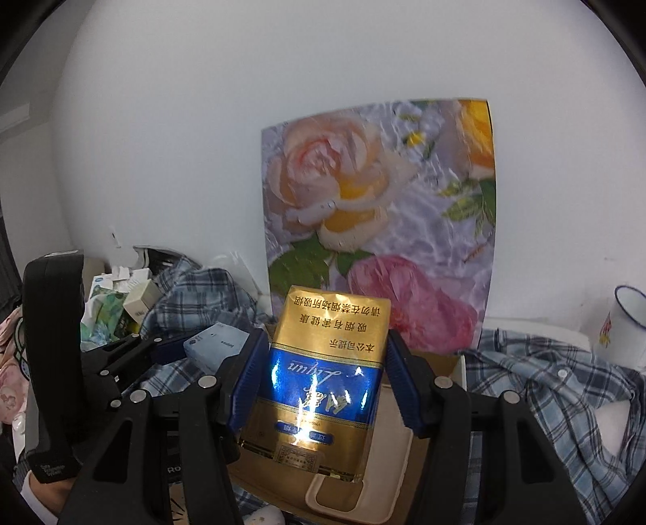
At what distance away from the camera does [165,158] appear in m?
0.426

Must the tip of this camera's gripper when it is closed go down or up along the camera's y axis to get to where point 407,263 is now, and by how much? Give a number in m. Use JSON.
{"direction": "up", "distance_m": 0.043}

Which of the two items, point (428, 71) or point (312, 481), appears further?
point (428, 71)

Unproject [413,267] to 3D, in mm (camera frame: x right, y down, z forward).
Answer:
(99, -3, 258)

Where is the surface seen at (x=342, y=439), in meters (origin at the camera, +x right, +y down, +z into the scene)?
(0.008, 0.070, 0.086)

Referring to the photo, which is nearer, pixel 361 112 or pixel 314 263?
pixel 361 112

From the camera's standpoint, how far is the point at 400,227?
25.4 cm

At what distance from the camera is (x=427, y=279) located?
25.3 cm

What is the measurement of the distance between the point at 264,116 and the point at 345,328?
327 mm

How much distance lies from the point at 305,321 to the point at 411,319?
0.193 m

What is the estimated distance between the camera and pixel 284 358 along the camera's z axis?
0.357ft

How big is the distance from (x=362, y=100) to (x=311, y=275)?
0.759ft

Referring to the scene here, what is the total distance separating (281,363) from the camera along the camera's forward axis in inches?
4.23

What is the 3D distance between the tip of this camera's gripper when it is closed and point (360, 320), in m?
0.026

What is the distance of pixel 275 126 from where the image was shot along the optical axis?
0.974ft

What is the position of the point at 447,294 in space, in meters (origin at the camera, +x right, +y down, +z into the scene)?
(0.136, 0.027, 0.245)

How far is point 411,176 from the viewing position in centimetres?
23.5

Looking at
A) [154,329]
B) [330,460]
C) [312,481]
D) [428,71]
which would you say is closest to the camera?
[330,460]

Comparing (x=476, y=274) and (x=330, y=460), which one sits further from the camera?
(x=476, y=274)

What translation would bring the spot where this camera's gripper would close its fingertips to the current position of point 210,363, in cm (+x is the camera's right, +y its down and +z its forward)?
(-8.0, 3.0, 2.6)

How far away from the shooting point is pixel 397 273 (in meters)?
0.269

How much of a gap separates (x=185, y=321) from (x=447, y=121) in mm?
434

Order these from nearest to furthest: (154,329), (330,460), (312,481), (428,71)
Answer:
(330,460) → (312,481) → (428,71) → (154,329)

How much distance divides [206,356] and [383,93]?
1.046ft

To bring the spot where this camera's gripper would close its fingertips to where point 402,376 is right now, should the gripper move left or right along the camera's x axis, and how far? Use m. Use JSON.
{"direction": "right", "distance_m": 0.030}

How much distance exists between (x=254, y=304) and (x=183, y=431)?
35.7 cm

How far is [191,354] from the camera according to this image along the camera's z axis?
16.8 centimetres
